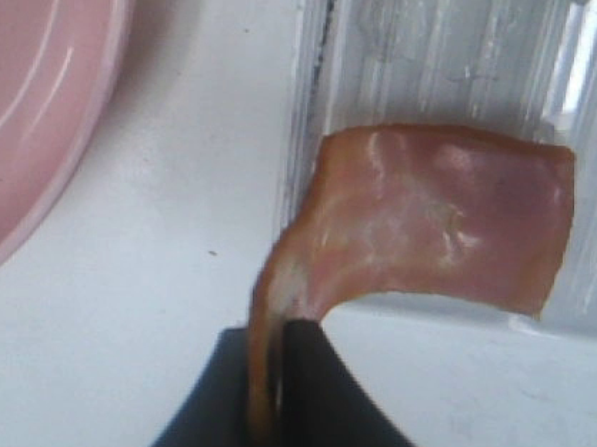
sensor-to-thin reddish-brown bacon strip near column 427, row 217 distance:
16 centimeters
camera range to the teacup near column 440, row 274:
Can't see any teacup
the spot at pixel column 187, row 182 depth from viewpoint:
16 centimeters
